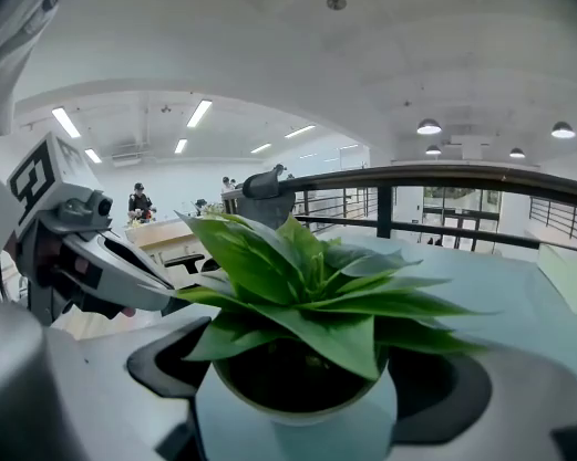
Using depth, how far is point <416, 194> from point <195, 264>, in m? 8.268 m
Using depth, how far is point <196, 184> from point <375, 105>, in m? 6.631 m
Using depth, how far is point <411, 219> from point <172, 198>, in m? 9.892 m
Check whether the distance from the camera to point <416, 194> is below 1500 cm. yes
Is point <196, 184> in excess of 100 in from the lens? yes
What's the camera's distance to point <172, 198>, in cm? 557.7 cm
